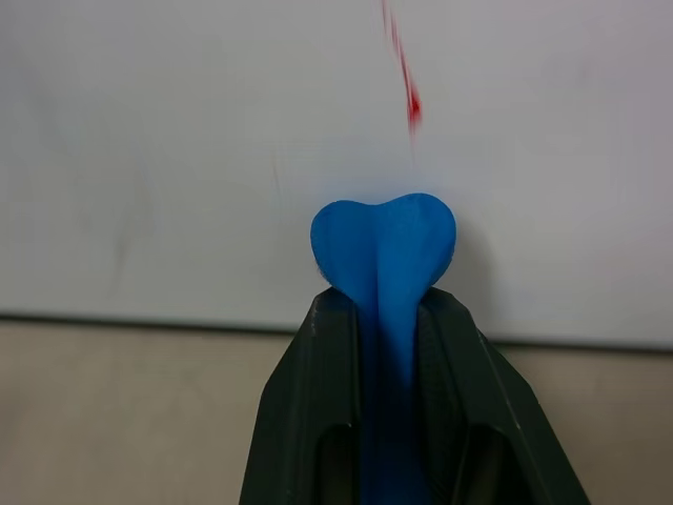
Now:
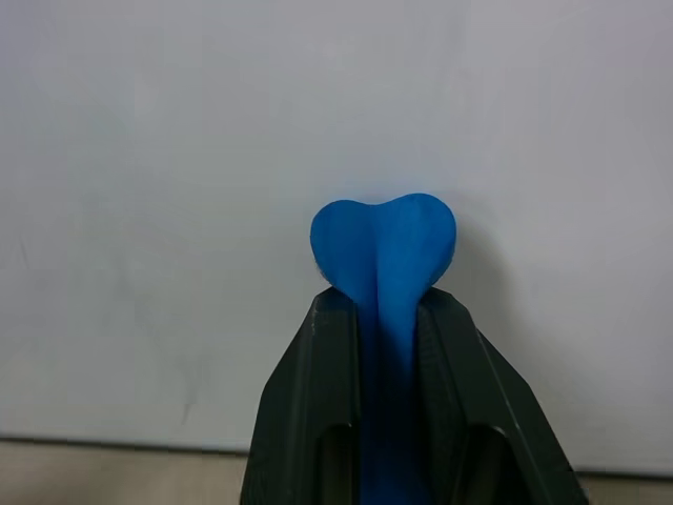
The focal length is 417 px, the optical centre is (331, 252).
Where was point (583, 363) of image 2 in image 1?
[609, 195]
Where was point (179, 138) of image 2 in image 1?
out of view
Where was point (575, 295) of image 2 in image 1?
[619, 89]
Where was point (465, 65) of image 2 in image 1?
out of view
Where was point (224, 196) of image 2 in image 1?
out of view
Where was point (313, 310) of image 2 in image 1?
on the gripper
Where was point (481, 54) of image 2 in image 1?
out of view
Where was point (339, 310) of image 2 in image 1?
on the gripper
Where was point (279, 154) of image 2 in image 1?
out of view
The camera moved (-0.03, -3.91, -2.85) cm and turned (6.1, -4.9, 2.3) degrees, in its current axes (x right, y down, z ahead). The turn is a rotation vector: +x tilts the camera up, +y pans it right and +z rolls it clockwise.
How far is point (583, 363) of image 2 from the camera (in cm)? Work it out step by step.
Match in image 1: (609, 195)
Lens distortion: small
Without the rotation = (609, 195) rotated by (-6.1, 4.9, -2.3) degrees = (659, 225)
Disparity in y = 225 - 363 = -138 px
Pixels from centre = 225 - 252 = -27 px
Depth = (focal length * move down - pixels from centre * move ahead) / disparity = (417 * (-3.91) - (-27) * (-2.85)) / (-138) = (-1630.47 - 76.95) / (-138) = -1707.42 / (-138) = 12.4 cm
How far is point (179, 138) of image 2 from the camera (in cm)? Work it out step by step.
Match in image 1: out of view, so can't triangulate
Depth by eye ≈ 10.1 cm
